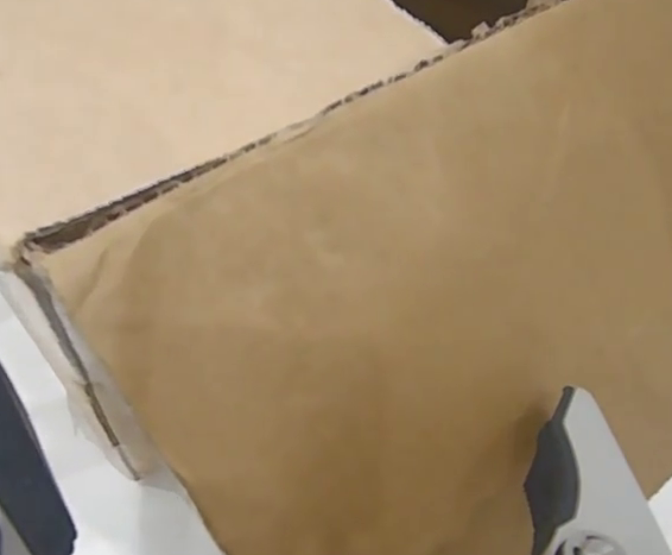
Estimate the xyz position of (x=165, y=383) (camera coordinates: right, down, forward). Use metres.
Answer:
(-0.030, 0.019, 0.099)

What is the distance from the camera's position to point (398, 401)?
0.400 ft

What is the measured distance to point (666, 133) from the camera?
6.78 inches

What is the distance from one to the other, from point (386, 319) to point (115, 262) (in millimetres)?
56

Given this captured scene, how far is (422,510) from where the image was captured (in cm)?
12.3

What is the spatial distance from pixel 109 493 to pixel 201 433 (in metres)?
0.148

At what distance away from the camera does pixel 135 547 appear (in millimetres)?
208

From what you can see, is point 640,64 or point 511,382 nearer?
point 511,382

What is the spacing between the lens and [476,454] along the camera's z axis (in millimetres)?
131

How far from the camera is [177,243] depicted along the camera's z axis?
4.03 inches

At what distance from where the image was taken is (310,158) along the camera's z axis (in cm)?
11.7

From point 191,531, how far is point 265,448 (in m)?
0.138

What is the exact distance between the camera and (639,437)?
0.519 feet

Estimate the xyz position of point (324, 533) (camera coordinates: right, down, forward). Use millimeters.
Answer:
(-2, 52, 111)

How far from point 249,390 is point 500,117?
8.7 cm

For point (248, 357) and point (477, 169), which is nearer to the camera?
point (248, 357)

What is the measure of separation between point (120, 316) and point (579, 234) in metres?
0.114

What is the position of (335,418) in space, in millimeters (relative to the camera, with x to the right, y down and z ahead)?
(0, 29, 114)

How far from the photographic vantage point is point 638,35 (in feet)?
0.560

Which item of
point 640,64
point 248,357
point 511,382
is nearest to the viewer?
point 248,357

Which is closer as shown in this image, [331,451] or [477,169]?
[331,451]

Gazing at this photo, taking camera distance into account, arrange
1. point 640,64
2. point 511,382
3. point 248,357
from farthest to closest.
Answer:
point 640,64, point 511,382, point 248,357
